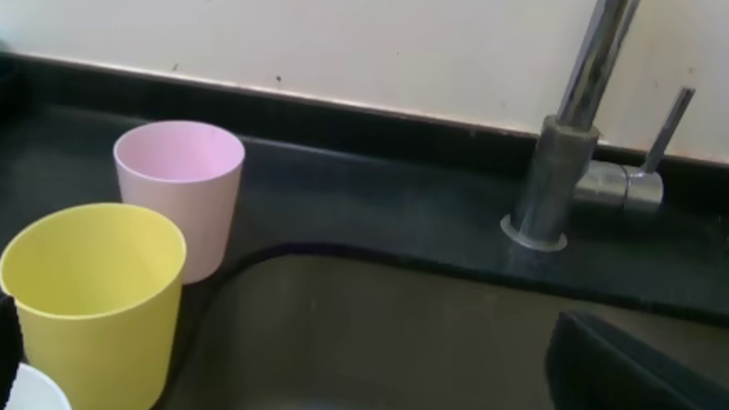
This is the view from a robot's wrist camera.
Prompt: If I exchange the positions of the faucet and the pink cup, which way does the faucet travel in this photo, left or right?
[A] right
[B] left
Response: [B]

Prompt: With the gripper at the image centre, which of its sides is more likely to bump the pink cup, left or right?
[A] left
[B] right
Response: [A]

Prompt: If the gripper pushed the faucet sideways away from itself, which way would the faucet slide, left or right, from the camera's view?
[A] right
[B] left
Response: [A]

